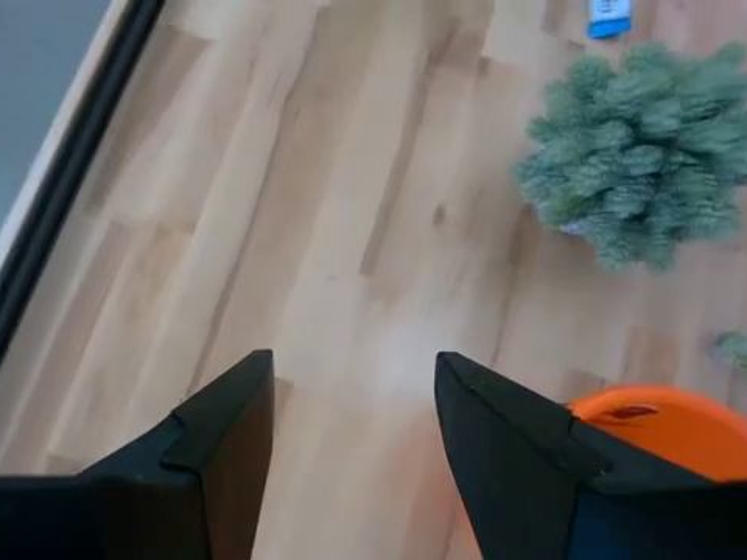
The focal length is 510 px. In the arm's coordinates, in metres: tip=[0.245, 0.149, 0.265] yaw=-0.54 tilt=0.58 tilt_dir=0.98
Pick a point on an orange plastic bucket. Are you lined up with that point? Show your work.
Orange plastic bucket: at (665, 419)
Going straight down, the gripper lands at: (315, 395)
Gap right in the picture ~ 0.192 m
Gap up in the picture ~ -0.017 m
Picture right, in the arm's axes = (cos(yaw), sin(yaw)) = (cos(-0.54), sin(-0.54)) = (0.858, -0.514)
Picture up, in the arm's axes = (-sin(yaw), cos(yaw)) = (0.514, 0.858)
Move = gap right * picture right + gap up * picture up = 0.192 * (0.858, -0.514) + (-0.017) * (0.514, 0.858) = (0.156, -0.113) m
Target = tip + move = (0.245, 0.149) + (0.156, -0.113) = (0.401, 0.036) m
Distance to move = sqrt(0.156**2 + (-0.113)**2) = 0.193 m
Lined up (within 0.02 m)? 0.193 >= 0.02, so no
